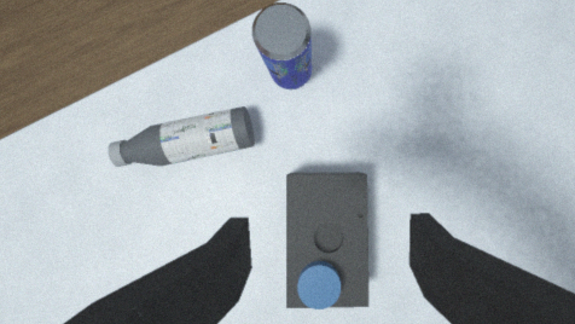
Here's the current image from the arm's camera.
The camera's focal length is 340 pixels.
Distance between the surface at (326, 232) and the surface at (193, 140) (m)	0.178
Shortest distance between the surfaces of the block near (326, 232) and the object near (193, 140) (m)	0.053
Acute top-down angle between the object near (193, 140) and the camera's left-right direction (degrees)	12
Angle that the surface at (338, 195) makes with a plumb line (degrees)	90
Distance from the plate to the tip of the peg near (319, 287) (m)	0.016
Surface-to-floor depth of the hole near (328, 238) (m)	0.009
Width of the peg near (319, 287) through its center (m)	0.043
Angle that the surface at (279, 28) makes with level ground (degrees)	0
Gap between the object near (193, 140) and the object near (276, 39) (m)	0.047
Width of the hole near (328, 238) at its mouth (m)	0.031
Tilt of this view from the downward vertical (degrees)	5
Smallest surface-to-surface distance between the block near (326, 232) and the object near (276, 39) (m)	0.104
